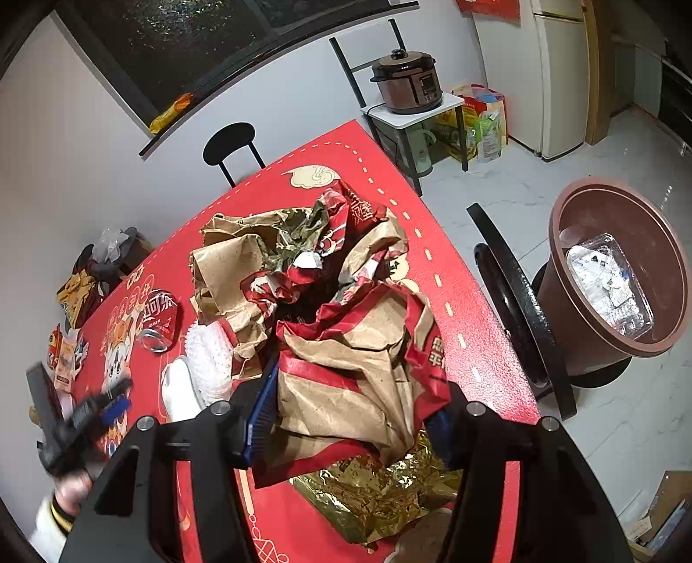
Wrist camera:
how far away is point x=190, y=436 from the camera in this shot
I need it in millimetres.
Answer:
About 62 millimetres.
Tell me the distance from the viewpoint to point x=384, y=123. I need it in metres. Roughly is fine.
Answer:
Close to 1.13 metres.
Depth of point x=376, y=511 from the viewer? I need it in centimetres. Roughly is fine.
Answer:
It's 15 centimetres away.
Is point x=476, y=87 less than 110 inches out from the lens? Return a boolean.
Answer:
true
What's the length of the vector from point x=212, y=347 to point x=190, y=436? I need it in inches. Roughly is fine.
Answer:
I get 9 inches.
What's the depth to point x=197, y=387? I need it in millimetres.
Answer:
Roughly 251 millimetres.
